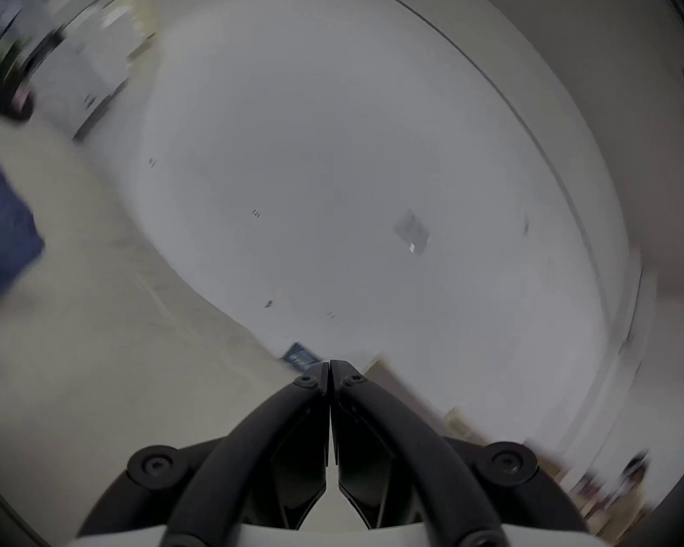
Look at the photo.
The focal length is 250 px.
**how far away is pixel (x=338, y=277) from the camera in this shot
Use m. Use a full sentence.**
In camera coordinates, pixel (x=338, y=277) has a depth of 1.218m.

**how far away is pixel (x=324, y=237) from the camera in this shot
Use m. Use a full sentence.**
In camera coordinates, pixel (x=324, y=237) has a depth of 1.191m.

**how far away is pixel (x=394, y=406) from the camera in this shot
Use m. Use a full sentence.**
In camera coordinates, pixel (x=394, y=406) has a depth of 0.072m.

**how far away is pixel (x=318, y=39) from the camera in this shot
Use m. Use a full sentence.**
In camera coordinates, pixel (x=318, y=39) has a depth of 1.082m.

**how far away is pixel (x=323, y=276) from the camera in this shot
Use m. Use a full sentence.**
In camera coordinates, pixel (x=323, y=276) has a depth of 1.201m.

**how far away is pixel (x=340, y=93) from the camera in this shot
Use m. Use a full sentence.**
In camera coordinates, pixel (x=340, y=93) has a depth of 1.150m.

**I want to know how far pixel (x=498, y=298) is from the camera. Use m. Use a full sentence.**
Pixel (x=498, y=298) sits 1.500m from the camera.

